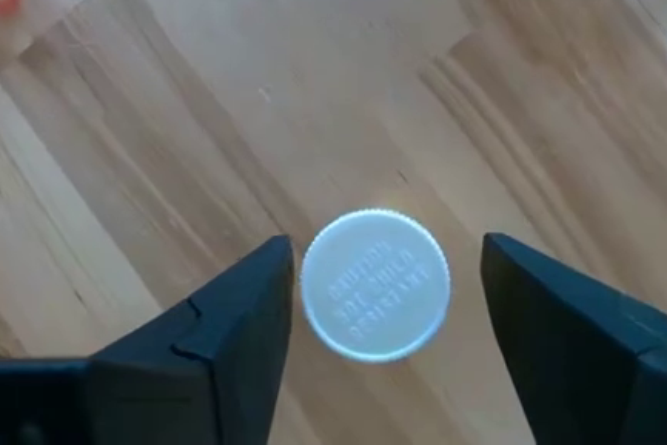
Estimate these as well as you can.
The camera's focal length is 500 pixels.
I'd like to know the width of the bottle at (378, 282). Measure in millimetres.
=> 26 millimetres
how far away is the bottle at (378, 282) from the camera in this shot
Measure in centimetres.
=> 8.6 centimetres
